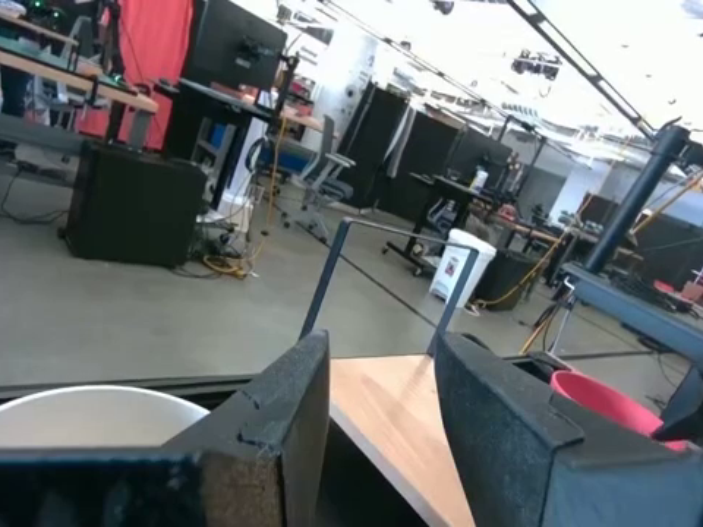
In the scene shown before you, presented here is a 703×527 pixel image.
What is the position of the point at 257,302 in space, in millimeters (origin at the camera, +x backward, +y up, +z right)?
(-3053, -251, -612)

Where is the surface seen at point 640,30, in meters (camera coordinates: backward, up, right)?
(-4.712, 2.303, 2.848)

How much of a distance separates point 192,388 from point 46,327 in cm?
194.4

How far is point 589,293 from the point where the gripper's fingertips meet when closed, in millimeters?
1018

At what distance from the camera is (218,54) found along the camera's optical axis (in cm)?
314.0

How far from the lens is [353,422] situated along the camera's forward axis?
1.212 ft

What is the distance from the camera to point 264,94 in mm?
3526

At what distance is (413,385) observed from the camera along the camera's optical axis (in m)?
0.472

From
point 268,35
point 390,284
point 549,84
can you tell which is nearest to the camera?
point 268,35

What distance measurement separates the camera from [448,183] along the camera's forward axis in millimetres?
5397

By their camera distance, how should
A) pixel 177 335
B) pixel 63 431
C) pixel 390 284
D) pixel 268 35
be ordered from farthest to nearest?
pixel 390 284
pixel 268 35
pixel 177 335
pixel 63 431

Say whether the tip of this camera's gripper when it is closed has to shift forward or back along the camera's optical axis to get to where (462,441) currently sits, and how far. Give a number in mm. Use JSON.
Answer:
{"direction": "back", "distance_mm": 21}

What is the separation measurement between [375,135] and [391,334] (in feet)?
9.444

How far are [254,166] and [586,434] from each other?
3831 millimetres

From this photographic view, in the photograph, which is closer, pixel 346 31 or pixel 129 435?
pixel 129 435

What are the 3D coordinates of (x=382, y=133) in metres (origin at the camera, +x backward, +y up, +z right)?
(-5.540, 1.506, 0.362)

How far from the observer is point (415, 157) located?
5658 mm

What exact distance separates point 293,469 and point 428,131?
228.54 inches

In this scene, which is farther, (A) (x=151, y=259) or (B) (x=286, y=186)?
(B) (x=286, y=186)

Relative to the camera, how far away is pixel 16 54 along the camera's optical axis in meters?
2.144

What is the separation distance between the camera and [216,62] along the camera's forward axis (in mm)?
3161

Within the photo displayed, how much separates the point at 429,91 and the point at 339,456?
242.06 inches

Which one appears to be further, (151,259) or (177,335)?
(151,259)

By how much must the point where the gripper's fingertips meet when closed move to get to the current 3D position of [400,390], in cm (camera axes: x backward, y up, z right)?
(-34.1, -10.0, 3.9)

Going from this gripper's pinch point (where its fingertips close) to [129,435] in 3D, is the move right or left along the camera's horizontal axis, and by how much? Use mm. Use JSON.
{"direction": "left", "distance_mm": 131}

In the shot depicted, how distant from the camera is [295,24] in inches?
208.65

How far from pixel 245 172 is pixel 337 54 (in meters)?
2.680
